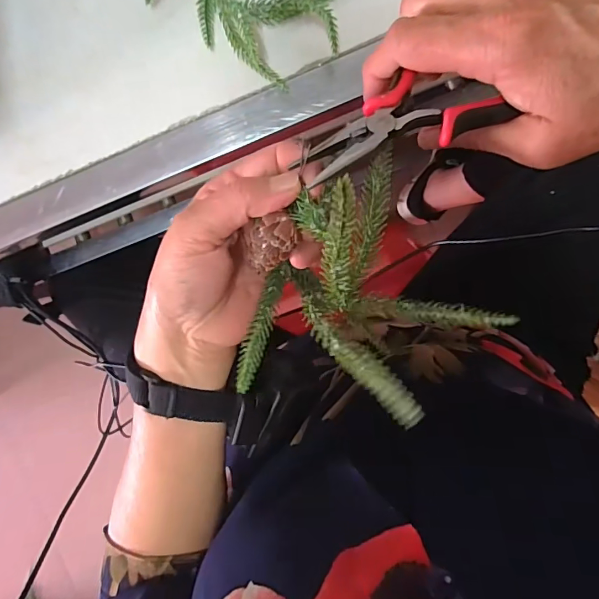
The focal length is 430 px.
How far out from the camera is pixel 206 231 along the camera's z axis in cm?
19.4

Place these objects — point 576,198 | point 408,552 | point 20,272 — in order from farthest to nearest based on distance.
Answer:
1. point 20,272
2. point 576,198
3. point 408,552

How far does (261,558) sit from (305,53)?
0.969 feet

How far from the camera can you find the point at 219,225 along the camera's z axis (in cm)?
19.5

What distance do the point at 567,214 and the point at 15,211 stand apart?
0.491 meters

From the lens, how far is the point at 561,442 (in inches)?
10.19

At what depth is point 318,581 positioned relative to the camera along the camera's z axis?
0.688 feet

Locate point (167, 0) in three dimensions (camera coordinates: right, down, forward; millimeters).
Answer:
(-88, -199, 266)

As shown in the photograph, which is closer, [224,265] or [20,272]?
[224,265]

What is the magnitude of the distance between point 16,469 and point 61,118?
4.265 feet

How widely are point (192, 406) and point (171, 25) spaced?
0.809ft

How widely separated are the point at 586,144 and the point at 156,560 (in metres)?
0.316

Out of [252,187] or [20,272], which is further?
[20,272]

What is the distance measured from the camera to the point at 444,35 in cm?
17.6

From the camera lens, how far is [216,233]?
19.7cm

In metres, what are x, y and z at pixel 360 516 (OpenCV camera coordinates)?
(0.029, 0.106, 0.228)

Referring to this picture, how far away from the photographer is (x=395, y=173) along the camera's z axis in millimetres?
880

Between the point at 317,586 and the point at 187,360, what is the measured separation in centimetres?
11.9

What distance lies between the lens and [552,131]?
0.177 m

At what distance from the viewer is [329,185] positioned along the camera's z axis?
0.189m

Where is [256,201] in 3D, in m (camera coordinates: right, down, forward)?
(-0.019, -0.044, 0.188)

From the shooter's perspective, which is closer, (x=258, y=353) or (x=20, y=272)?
(x=258, y=353)

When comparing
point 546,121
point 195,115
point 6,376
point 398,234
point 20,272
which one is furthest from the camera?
point 6,376
